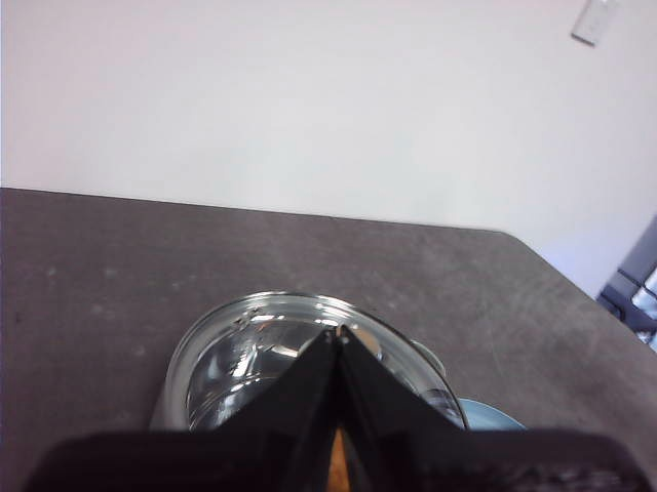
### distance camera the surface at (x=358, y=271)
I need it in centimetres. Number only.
81.1

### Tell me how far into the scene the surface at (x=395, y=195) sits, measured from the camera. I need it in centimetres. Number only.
102.0

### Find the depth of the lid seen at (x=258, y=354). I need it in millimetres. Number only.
400

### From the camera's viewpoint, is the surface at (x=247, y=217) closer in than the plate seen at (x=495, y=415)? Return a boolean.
false

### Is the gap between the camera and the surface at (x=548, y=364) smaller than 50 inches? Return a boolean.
true

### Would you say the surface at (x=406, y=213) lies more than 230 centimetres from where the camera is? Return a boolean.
false

